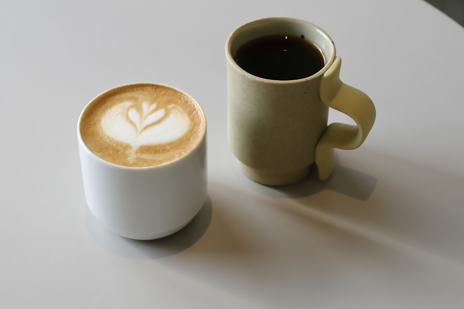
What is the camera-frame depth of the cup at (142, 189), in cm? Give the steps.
Edge pixels: (142, 82), (142, 239)
Actual span parallel to the image plane ≈ 10.6 cm
Span in the image = 239 - 82 = 157 px
Focal length ≈ 1040 px
Distance from the camera = focal length × actual span / span in the image = 1040 × 10.6 / 157 = 70.2 cm
